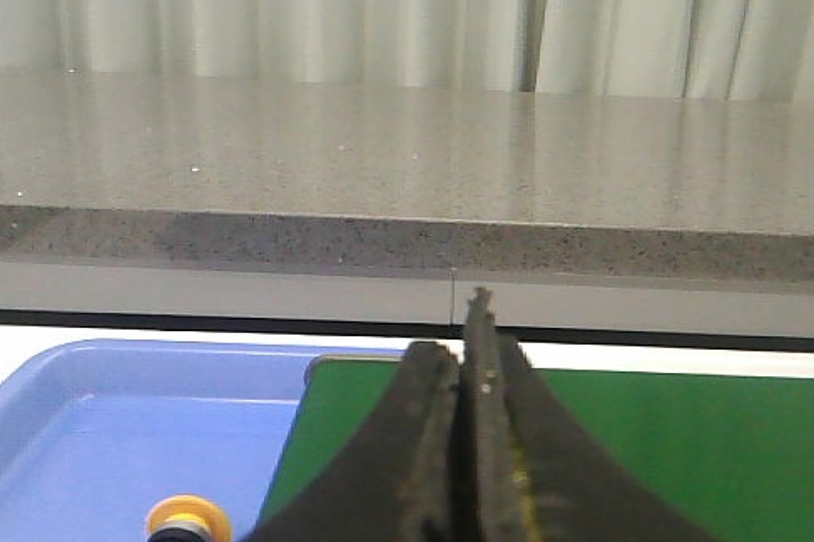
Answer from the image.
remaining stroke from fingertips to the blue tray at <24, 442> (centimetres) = 30
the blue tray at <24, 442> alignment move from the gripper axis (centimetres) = 24 left, 22 down
